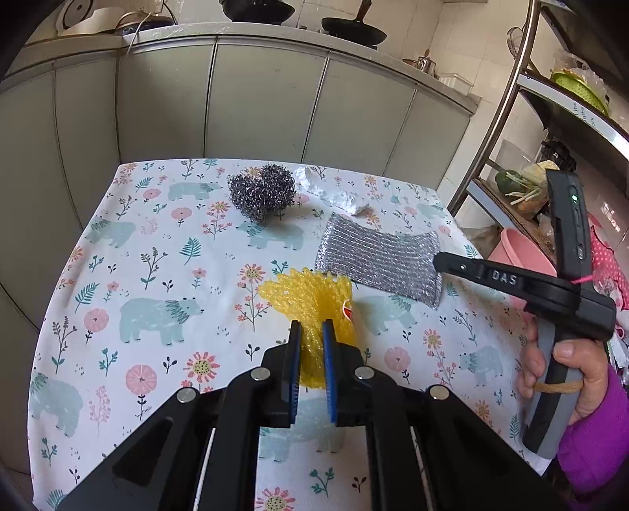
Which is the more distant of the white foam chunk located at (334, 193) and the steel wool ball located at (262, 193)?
The more distant is the white foam chunk.
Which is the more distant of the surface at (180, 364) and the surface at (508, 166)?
The more distant is the surface at (508, 166).
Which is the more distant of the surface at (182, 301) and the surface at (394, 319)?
The more distant is the surface at (394, 319).
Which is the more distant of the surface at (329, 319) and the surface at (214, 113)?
The more distant is the surface at (214, 113).
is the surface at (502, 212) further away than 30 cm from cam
yes
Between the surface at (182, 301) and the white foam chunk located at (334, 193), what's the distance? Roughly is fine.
They're about 21 cm apart.
